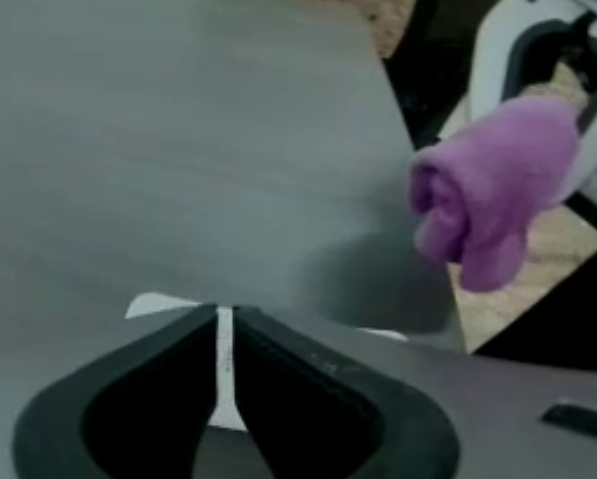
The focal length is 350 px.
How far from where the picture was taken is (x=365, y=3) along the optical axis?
4.598 ft

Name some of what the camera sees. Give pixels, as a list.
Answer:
- remote [154, 310]

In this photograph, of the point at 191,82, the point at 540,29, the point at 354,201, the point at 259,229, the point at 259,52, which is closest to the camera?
the point at 540,29

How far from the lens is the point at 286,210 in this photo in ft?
0.772

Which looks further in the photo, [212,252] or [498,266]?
[212,252]

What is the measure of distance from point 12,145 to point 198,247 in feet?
0.575

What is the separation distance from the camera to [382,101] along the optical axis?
0.368m

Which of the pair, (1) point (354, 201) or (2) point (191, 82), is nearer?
(1) point (354, 201)

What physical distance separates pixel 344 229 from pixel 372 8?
1.619 meters

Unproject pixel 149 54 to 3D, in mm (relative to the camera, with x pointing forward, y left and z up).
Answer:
(338, 169, 210)

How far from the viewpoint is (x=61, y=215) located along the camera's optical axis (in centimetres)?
18.7

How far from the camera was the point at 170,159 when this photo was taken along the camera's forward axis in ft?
0.788

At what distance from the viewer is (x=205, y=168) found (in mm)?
242

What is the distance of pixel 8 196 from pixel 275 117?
0.749 feet

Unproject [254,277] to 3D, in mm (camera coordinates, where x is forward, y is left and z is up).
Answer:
(199, 24, -22)

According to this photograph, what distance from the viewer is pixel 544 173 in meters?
0.127

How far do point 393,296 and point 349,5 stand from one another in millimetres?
675

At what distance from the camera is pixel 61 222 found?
184 millimetres
